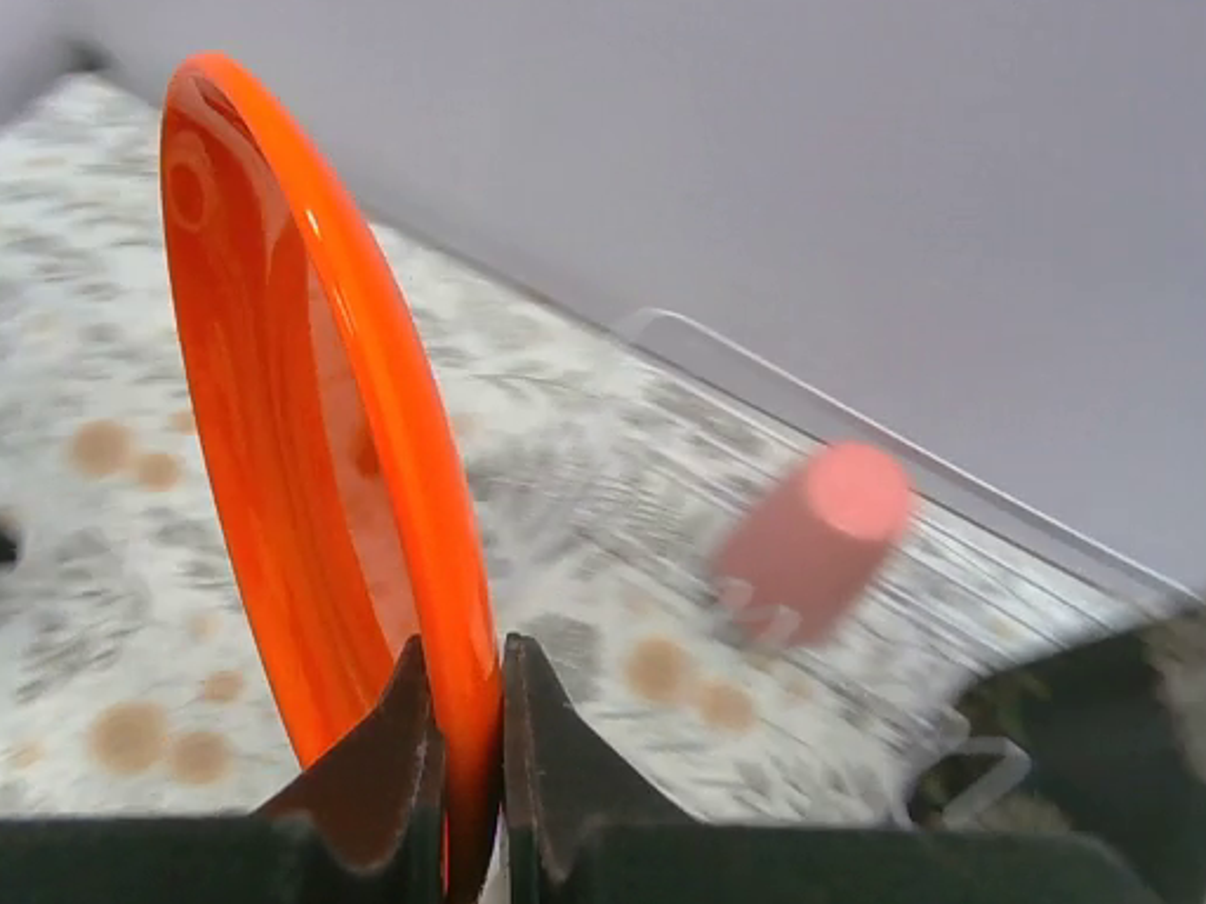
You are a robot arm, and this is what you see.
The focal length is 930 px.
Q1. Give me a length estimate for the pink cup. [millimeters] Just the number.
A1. 110

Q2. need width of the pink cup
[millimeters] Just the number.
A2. 61

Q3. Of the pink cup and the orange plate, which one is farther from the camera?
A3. pink cup

